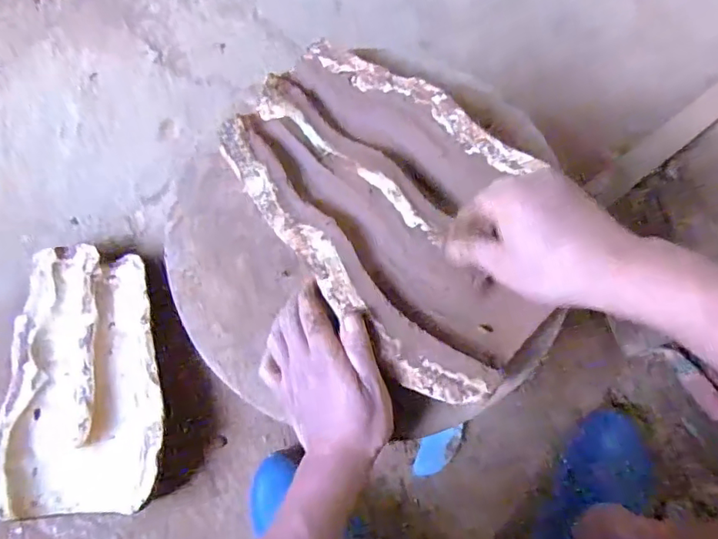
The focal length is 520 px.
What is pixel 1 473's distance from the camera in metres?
0.663

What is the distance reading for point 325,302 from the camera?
440mm

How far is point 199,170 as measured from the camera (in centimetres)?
51.9

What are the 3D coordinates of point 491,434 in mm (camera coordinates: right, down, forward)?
(186, 232, 731)

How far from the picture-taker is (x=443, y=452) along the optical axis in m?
0.730

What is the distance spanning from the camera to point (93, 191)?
2.659 ft

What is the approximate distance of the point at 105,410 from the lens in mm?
697

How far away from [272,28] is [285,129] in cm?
48.4

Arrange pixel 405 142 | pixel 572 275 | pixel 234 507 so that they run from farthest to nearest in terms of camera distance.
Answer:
pixel 234 507
pixel 405 142
pixel 572 275

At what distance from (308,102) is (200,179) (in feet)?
0.430

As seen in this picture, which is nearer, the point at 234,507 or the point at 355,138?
the point at 355,138

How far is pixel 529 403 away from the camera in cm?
74.4

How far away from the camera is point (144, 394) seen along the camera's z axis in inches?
27.14

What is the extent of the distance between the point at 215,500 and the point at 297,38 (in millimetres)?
728

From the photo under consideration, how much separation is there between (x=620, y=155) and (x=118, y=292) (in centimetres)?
80.5

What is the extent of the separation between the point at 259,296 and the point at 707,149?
2.591ft

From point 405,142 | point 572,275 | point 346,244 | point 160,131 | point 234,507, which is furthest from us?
point 160,131

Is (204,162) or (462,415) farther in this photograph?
(204,162)

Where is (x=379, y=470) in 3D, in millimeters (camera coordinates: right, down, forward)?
(28, 277, 718)

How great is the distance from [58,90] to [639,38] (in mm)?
968

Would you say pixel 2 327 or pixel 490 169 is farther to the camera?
pixel 2 327

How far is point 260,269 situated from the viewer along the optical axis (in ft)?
1.623

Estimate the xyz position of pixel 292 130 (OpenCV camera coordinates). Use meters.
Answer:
(-0.063, -0.132, 0.493)
